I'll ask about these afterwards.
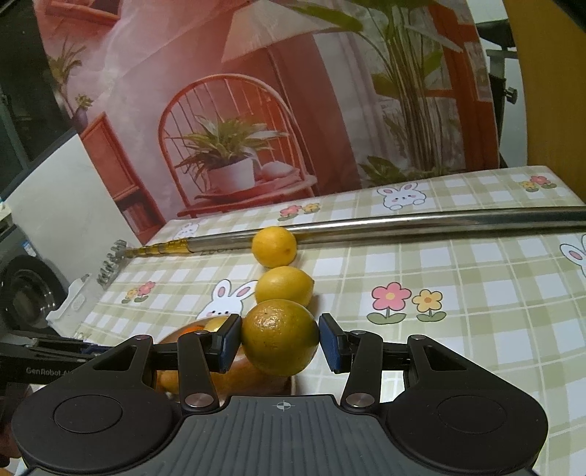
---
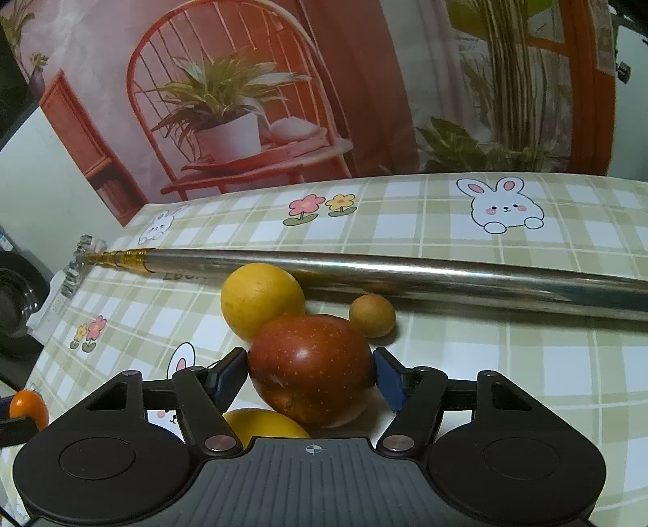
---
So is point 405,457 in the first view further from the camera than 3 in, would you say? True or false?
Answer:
false
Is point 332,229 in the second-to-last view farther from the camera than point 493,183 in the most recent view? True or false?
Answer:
true
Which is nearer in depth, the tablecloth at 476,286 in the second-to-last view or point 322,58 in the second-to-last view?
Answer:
the tablecloth at 476,286 in the second-to-last view
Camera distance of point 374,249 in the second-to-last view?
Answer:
12.7 in
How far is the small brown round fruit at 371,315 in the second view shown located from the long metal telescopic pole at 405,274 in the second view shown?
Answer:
1.3 in
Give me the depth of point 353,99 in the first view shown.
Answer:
20.6 in
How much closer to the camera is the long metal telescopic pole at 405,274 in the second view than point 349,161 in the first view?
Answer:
17.6 in
